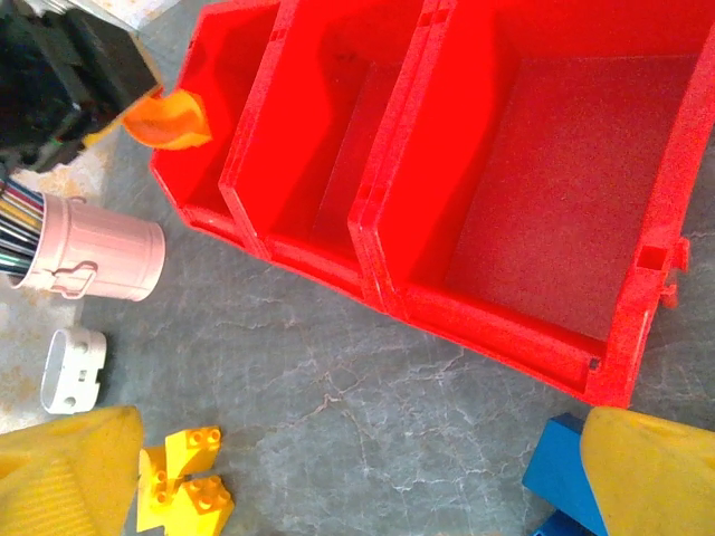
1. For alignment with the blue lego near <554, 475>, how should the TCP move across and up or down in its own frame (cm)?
8 centimetres to the right, 9 centimetres down.
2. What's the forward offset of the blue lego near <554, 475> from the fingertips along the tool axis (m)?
0.06 metres.
